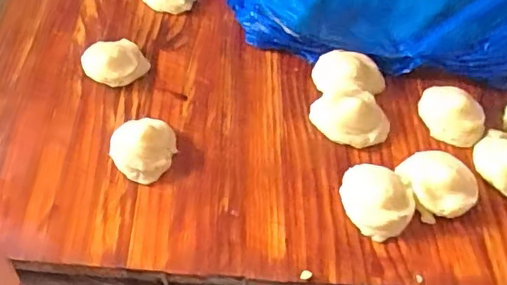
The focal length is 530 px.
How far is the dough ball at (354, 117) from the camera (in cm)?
65.9
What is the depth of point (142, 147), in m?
0.620
